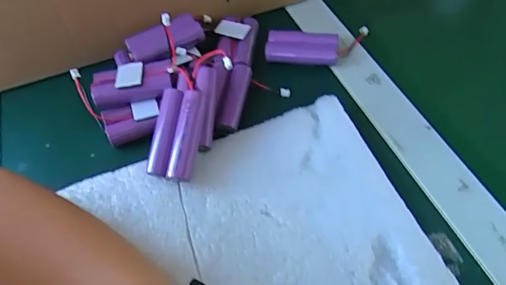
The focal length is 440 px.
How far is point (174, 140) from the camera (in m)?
0.314
